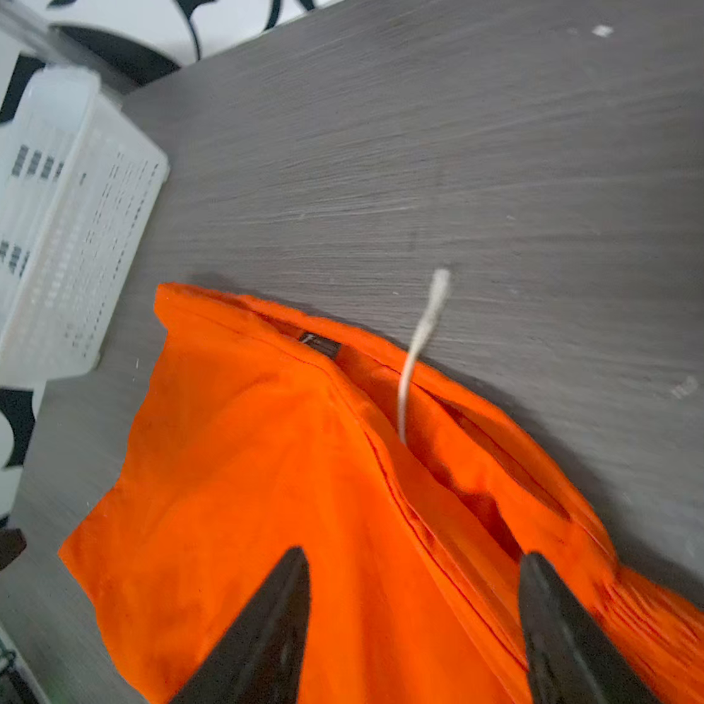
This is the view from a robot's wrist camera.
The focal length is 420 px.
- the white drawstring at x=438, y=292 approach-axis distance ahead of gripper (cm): 20.8
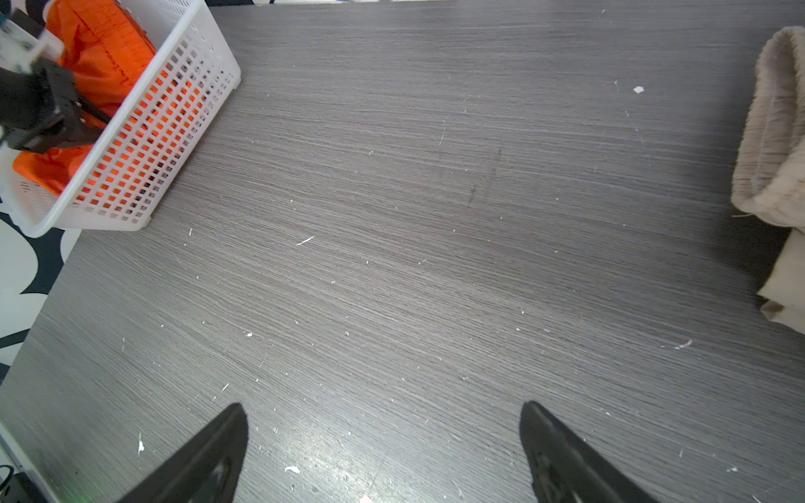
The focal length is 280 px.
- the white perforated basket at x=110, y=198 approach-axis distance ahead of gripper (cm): 28.9
